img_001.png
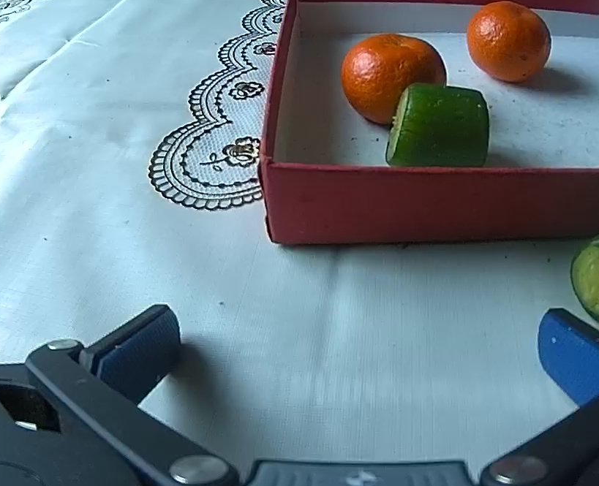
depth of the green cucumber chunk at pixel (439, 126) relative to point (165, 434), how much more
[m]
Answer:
0.108 m
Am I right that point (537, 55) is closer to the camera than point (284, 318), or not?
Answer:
no
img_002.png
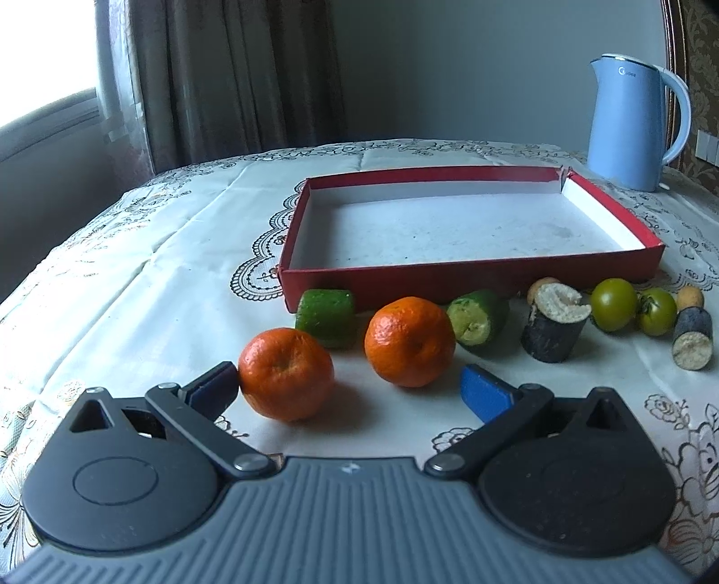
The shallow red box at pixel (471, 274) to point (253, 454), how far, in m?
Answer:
0.163 m
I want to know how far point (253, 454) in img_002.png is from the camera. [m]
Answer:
0.064 m
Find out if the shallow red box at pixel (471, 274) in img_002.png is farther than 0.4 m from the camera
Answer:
no
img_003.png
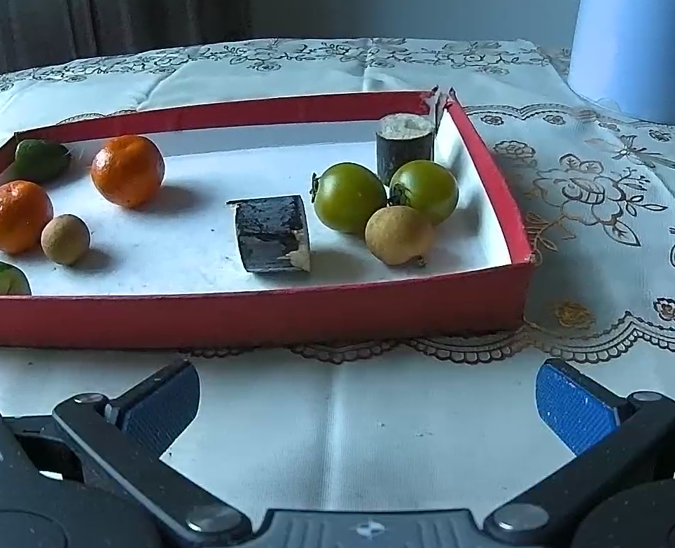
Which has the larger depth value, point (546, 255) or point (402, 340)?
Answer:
point (546, 255)
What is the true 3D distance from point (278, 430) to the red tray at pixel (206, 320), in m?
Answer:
0.048 m
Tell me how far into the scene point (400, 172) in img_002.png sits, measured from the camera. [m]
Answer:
0.342 m
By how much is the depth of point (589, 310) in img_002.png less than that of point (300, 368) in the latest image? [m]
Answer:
0.055 m
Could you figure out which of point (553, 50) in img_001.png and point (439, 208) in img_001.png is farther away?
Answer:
point (553, 50) in img_001.png
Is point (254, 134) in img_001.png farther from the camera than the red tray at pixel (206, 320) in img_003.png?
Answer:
yes
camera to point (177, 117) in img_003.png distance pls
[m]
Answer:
0.332 m
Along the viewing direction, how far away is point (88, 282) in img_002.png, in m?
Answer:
0.281 m
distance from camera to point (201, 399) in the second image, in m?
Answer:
0.104 m
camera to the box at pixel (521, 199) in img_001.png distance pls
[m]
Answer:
0.159 m
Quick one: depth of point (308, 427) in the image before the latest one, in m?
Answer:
0.146 m
